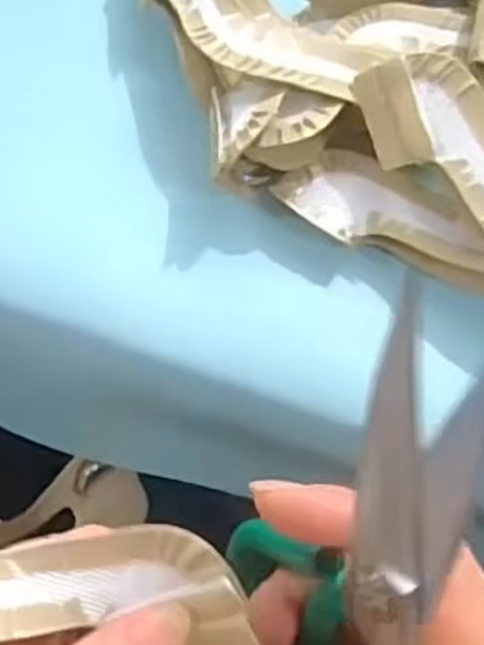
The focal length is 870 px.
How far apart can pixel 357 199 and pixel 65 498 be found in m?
0.20

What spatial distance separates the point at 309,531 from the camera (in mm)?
202

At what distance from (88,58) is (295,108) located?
9.5cm

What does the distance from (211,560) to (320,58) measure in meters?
0.19

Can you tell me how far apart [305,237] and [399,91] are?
6.2cm

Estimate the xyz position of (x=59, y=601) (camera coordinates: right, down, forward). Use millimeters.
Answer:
(-48, 73, 225)

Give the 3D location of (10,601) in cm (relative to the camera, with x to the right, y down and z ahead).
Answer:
(-6.0, 7.3, 22.3)

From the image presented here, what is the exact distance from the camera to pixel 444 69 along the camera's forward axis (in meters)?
0.31

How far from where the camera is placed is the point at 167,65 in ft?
1.17

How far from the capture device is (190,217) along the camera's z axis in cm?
33.6

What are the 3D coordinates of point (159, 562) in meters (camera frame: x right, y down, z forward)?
(-0.021, 0.060, 0.219)

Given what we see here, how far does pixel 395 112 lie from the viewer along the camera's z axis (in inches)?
12.54

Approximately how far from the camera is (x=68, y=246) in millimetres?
336

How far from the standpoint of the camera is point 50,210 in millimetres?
342

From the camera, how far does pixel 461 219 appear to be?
326 millimetres

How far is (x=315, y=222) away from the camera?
0.33m
